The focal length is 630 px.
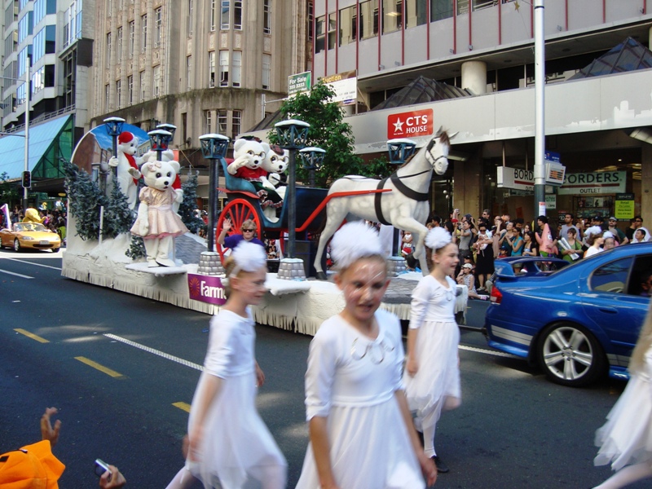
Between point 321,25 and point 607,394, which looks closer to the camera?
point 607,394

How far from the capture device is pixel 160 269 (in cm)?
1125

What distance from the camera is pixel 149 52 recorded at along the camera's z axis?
42.8 metres

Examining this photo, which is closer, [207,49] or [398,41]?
[398,41]

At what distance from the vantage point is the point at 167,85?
4097cm

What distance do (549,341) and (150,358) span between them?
4.60m

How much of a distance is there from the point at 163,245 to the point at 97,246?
3991mm

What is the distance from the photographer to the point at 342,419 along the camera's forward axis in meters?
2.51

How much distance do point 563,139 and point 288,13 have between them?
993 inches

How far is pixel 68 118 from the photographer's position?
4906cm

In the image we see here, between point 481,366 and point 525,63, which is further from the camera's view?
point 525,63

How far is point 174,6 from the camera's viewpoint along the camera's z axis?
41188mm

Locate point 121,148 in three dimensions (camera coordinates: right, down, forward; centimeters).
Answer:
(-467, -219, 1430)

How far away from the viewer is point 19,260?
2077 centimetres

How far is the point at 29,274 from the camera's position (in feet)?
54.4

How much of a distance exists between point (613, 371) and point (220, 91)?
35691mm

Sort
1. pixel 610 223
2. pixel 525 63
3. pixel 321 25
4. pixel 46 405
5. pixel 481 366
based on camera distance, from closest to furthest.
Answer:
1. pixel 46 405
2. pixel 481 366
3. pixel 610 223
4. pixel 525 63
5. pixel 321 25

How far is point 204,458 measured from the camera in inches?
123

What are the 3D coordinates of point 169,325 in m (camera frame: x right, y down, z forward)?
(-2.45, 1.27, 9.78)

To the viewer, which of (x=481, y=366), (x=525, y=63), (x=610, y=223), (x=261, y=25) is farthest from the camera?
(x=261, y=25)

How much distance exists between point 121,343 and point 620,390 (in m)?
6.11

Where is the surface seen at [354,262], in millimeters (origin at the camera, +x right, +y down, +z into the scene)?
(116, 76, 2586)

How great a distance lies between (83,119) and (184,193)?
39.6m
